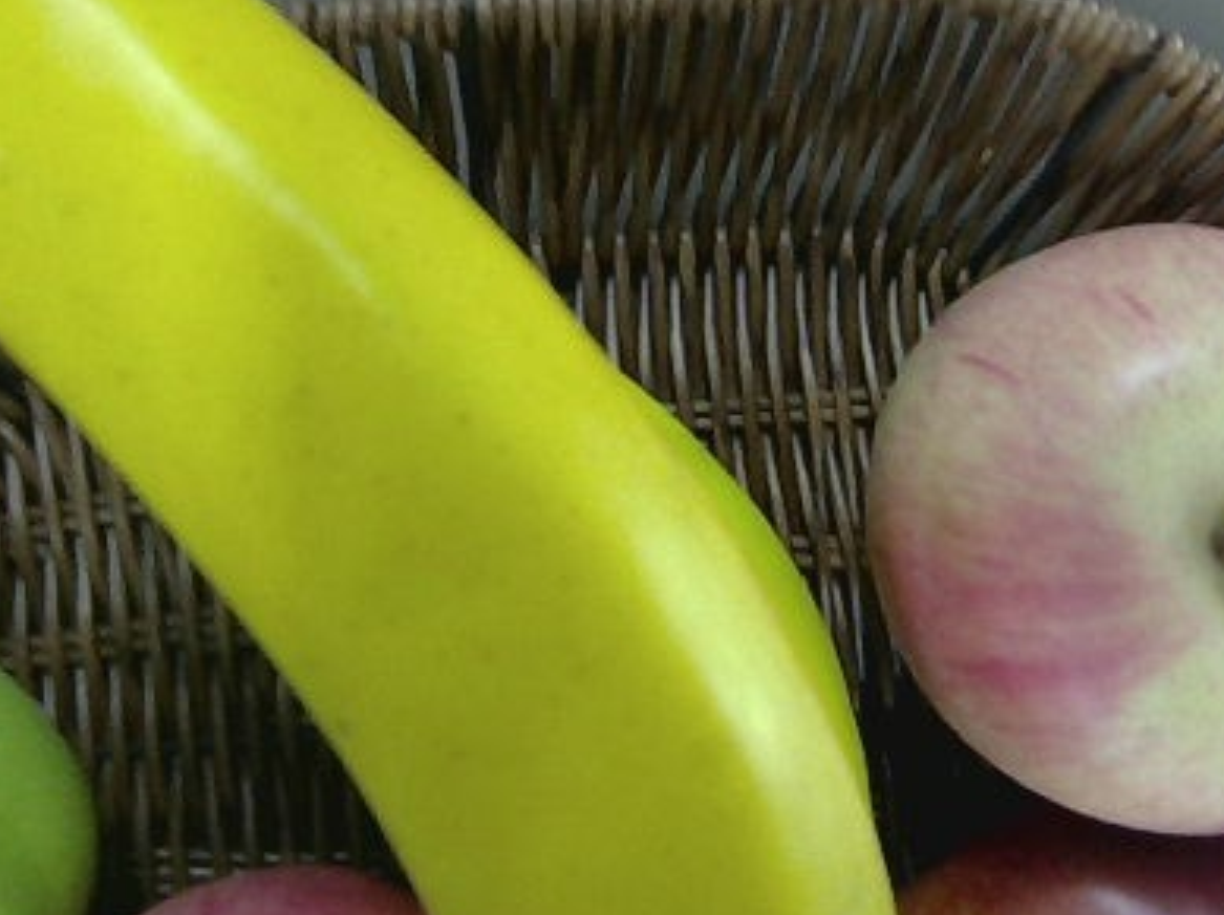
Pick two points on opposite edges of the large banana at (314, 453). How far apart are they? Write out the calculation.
Actual span ≈ 3.6 cm
Opposite edges: (185, 546), (545, 288)
Apparent span = √((545 - 185)² + (546 - 288)²) = 443 px
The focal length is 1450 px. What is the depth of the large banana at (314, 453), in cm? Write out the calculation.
Distance from the camera = focal length × actual span / apparent span = 1450 × 3.6 / 443 = 11.8 cm
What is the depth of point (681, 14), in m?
0.219
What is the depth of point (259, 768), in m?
0.225
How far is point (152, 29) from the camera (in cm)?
11.1
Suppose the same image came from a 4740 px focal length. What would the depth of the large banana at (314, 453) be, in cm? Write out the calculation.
Distance from the camera = focal length × actual span / apparent span = 4740 × 3.6 / 443 = 38.5 cm
